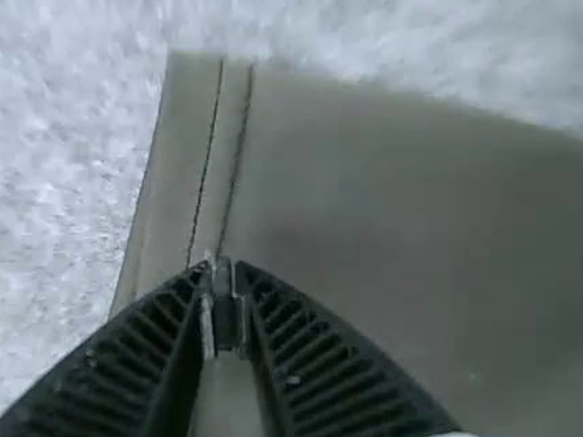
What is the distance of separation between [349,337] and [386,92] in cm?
6.6

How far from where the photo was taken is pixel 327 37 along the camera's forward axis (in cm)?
14.2

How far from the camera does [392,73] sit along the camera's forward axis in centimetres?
14.5

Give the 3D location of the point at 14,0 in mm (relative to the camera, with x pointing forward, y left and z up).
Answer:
(134, 62, 49)

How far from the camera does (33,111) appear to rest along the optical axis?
139 millimetres

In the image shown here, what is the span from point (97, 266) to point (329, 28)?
0.078m

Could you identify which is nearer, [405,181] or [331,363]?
[331,363]

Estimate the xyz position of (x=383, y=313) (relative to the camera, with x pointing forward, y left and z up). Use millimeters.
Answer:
(156, -22, -23)

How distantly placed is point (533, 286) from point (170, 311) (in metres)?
0.091

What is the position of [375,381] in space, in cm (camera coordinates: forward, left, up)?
(9.3, -1.2, -2.4)

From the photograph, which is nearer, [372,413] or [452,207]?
[372,413]

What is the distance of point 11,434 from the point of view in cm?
8.1

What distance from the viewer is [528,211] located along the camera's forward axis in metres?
0.154

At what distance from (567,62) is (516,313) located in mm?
61

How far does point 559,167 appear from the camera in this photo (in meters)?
0.152

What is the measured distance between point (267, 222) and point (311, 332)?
0.165ft

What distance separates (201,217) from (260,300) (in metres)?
0.037

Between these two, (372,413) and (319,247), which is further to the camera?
(319,247)

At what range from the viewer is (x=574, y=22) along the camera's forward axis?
5.80 inches

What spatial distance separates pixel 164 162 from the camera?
0.143 metres

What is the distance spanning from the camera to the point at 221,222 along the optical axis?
14.8 cm
